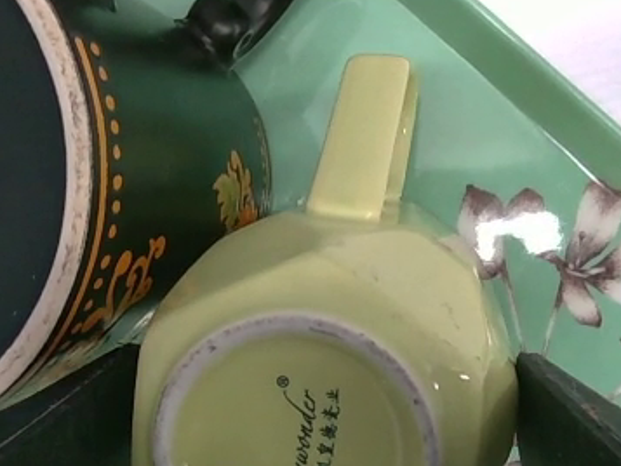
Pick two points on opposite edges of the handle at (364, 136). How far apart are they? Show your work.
Actual span ≈ 1.9 cm
Edge pixels: (329, 128), (410, 148)
Apparent span = √((410 - 329)² + (148 - 128)²) = 83 px
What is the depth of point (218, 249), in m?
0.13
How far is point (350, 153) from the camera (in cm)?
14.4
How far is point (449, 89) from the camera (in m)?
0.21
